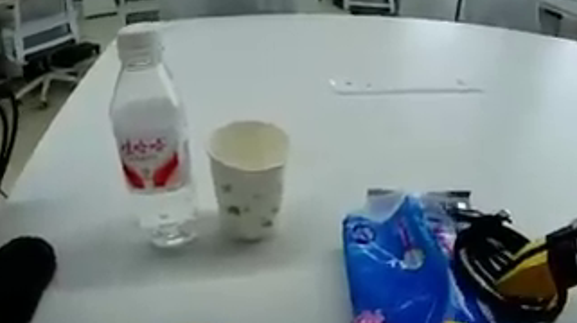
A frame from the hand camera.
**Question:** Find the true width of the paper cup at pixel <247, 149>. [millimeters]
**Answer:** 52 mm.

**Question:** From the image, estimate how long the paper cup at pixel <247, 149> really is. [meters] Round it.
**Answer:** 0.10 m.

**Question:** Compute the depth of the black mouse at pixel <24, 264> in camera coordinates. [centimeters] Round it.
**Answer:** 22 cm.

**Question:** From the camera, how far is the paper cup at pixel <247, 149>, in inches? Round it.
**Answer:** 12 in.

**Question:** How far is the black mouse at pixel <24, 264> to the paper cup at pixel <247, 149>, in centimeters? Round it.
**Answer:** 22 cm.

